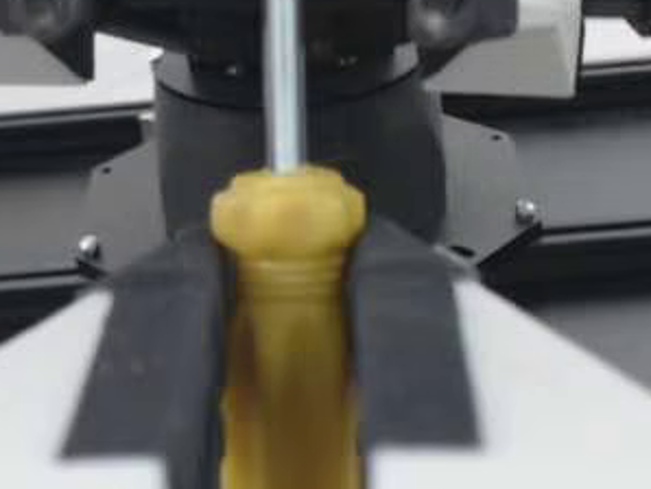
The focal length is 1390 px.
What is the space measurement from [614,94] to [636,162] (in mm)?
76

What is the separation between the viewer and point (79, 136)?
763mm

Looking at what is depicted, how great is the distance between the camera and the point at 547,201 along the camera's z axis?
0.687m

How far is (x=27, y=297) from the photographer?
0.600 metres

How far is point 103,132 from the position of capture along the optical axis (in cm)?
76.5

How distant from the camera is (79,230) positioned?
68.0 centimetres

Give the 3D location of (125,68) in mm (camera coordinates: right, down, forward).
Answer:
(-113, -100, 788)

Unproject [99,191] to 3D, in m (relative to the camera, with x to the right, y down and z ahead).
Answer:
(-0.106, -0.025, 0.648)

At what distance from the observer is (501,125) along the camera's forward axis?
2.519 ft

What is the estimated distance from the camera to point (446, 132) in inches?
27.28

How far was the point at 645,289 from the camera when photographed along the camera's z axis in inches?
23.99

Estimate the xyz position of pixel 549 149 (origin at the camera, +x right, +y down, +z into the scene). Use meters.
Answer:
(0.117, -0.050, 0.737)

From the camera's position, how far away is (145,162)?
668 millimetres
